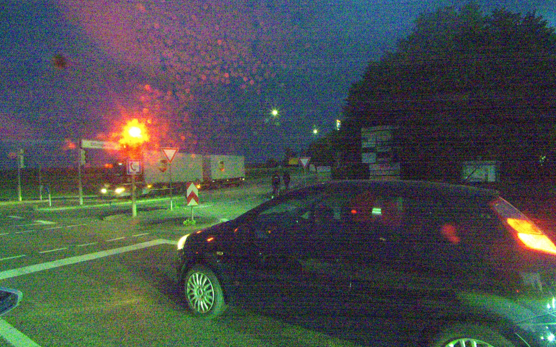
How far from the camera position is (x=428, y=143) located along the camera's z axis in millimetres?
23073

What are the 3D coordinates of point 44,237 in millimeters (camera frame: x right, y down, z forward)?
(-6232, 1647, 7800)

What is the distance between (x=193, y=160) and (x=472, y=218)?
101ft

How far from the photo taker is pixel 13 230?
8975 millimetres

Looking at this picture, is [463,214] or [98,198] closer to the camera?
[463,214]

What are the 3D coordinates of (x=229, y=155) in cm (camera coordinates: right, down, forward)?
(-609, -223, 3717)

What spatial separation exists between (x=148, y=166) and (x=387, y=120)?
21340 millimetres

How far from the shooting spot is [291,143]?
1873 centimetres

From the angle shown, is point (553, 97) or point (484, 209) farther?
point (553, 97)

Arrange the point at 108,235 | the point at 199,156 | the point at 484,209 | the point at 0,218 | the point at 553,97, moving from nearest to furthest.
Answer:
the point at 484,209 < the point at 108,235 < the point at 0,218 < the point at 553,97 < the point at 199,156

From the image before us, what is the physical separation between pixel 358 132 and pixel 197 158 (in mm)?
16782

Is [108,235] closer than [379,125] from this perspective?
Yes

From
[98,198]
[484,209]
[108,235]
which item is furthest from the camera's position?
[98,198]

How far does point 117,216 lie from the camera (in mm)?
11918

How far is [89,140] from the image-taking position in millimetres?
17542

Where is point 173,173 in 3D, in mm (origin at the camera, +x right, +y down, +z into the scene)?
(-10109, -30, 28358)

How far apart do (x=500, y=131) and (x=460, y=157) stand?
3802 mm

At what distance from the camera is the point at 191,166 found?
100 feet

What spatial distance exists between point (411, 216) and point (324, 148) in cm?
5167

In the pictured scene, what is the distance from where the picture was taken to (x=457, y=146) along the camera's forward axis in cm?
1808

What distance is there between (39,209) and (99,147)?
14.9 feet

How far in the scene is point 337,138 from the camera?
27.4 metres

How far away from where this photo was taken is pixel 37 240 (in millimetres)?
7315
